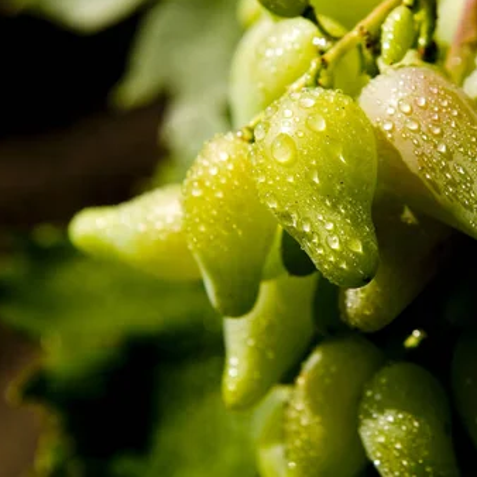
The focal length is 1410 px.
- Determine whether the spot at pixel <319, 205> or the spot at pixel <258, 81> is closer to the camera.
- the spot at pixel <319, 205>
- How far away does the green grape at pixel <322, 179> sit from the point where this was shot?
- about 21.7 cm
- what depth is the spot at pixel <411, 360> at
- about 24.6 cm
